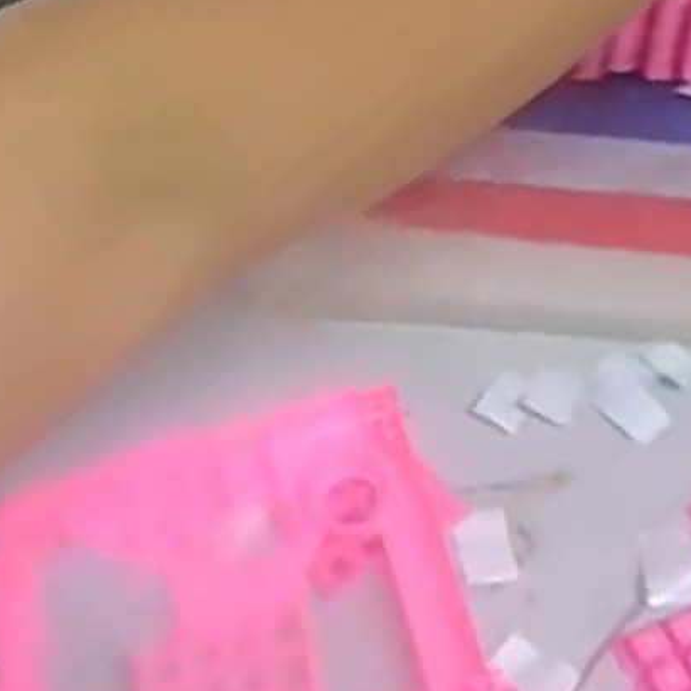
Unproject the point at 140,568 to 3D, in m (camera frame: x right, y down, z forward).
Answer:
(-0.075, 0.080, 0.456)

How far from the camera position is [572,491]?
0.482 meters

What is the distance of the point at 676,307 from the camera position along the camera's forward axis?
20.52 inches

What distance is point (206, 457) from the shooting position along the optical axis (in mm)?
479

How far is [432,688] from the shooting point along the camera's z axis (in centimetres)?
41.1

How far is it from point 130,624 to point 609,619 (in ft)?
0.561

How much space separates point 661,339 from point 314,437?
0.157 metres

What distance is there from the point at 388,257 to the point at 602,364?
0.103 meters

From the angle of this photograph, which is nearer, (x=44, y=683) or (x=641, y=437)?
(x=44, y=683)

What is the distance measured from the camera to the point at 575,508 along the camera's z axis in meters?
0.476

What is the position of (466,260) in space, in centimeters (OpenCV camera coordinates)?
(5.4, -3.8, 52.7)

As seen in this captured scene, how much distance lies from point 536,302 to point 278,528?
0.498ft

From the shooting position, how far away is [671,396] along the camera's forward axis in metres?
0.501

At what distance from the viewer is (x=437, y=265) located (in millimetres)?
524

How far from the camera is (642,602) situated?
446 millimetres

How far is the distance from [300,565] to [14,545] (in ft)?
0.347

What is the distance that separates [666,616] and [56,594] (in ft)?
0.719

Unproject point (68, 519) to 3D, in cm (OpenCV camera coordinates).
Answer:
(-10.3, 6.4, 46.5)

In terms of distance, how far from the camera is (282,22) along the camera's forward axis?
26.9 centimetres
